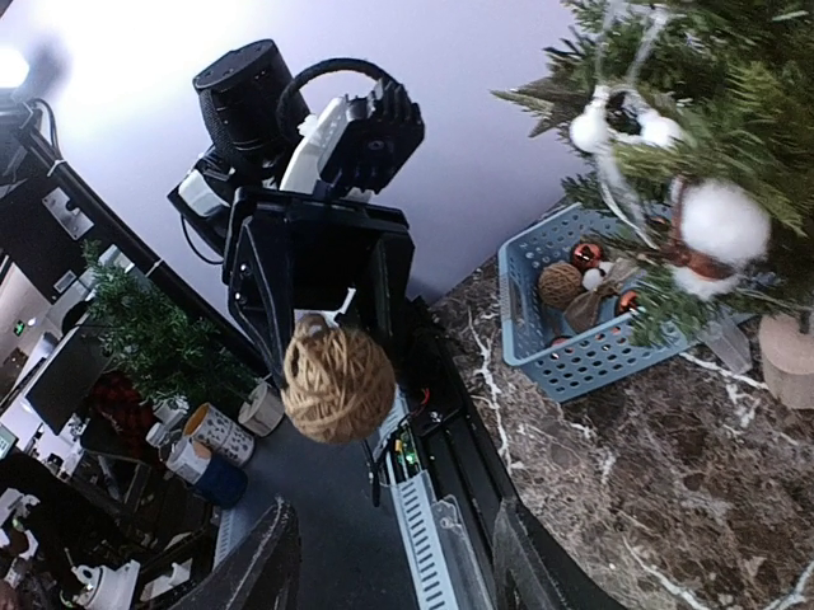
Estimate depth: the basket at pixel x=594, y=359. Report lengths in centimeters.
~36cm
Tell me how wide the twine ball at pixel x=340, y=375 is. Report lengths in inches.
~2in
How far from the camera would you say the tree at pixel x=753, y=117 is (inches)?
~4in
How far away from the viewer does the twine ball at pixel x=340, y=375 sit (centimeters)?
~17cm
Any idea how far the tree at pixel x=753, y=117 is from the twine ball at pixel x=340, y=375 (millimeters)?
~176mm
